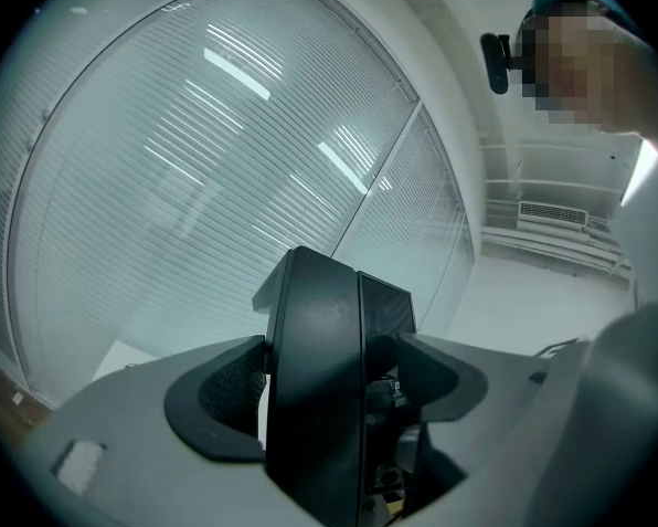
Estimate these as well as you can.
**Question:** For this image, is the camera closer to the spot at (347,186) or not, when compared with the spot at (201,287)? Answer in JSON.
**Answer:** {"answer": false}

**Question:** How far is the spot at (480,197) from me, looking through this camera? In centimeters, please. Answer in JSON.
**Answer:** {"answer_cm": 156.8}

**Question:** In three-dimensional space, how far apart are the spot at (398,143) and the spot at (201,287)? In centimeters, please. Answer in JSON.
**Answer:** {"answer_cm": 96.4}

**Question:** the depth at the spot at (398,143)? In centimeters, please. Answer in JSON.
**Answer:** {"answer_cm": 63.8}

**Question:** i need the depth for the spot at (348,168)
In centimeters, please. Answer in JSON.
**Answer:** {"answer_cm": 56.3}

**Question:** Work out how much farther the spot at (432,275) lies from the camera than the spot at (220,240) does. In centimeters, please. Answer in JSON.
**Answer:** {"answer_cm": 73.4}

